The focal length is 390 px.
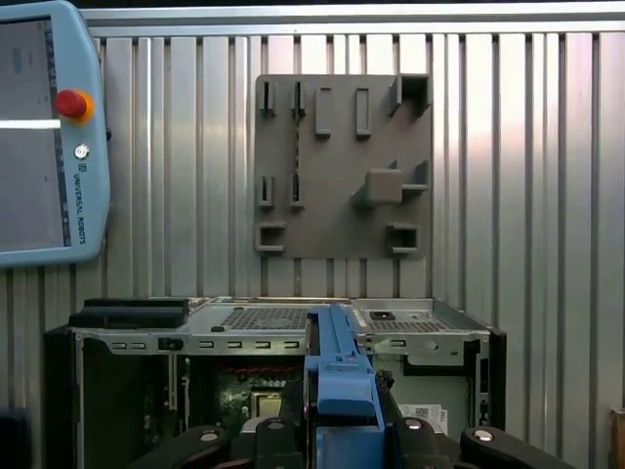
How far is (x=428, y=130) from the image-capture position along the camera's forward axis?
1.497ft

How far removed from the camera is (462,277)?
46.3 cm

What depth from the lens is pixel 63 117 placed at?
426 mm

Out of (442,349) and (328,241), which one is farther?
(328,241)

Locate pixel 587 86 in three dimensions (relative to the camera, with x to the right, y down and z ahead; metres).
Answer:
(0.329, -0.183, 0.458)

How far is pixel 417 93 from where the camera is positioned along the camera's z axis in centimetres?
44.9

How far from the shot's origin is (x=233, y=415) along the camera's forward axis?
0.45 meters

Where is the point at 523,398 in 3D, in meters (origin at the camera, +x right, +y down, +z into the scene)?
(0.256, 0.193, 0.464)

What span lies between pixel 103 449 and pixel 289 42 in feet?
1.55

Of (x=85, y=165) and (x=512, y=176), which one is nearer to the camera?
(x=85, y=165)

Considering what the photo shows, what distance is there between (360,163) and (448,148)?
0.11 metres

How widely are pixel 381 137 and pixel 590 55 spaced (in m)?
0.27

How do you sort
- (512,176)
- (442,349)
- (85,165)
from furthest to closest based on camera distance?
(512,176) > (85,165) > (442,349)

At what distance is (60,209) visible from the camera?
43.6cm

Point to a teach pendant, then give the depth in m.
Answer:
[44, 137], 0.434 m

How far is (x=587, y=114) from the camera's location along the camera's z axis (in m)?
0.46

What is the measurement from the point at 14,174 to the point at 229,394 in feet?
1.16

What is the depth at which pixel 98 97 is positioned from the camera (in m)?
0.43
